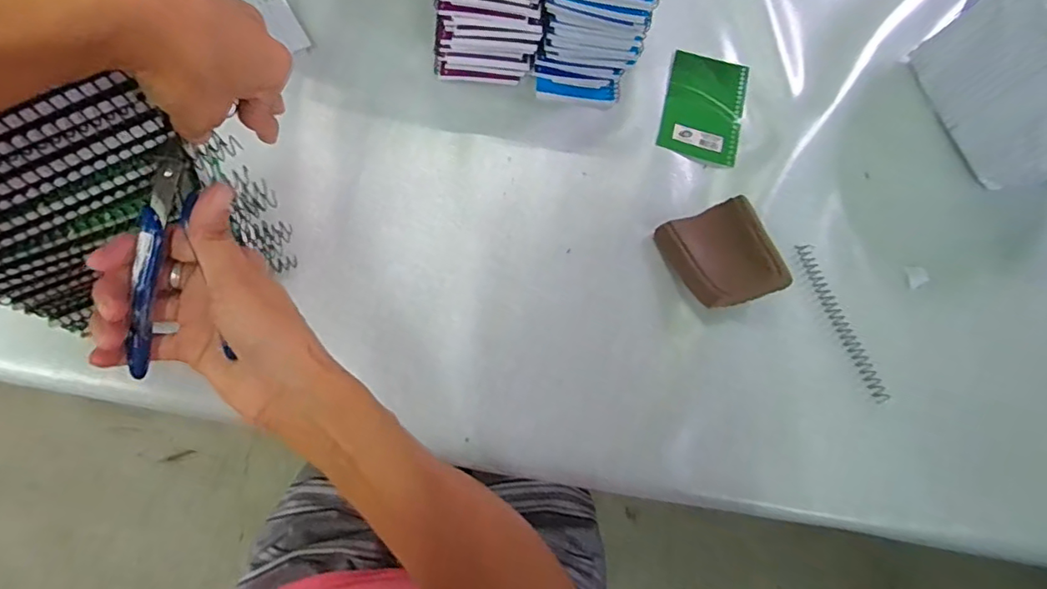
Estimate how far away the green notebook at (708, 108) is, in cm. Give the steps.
Edges: (714, 58), (694, 160)
Actual size ≈ 10.5 cm
Size in pixels = √((714 - 694)² + (160 - 58)²) = 104 px
Focal length ≈ 540 px
Depth = focal length × actual size / size in pixels = 540 × 10.5 / 104 = 54.5 cm
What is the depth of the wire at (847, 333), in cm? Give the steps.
Edges: (799, 244), (882, 404)
Actual size ≈ 15.5 cm
Size in pixels = √((882 - 799)² + (404 - 244)²) = 180 px
Depth = focal length × actual size / size in pixels = 540 × 15.5 / 180 = 46.5 cm
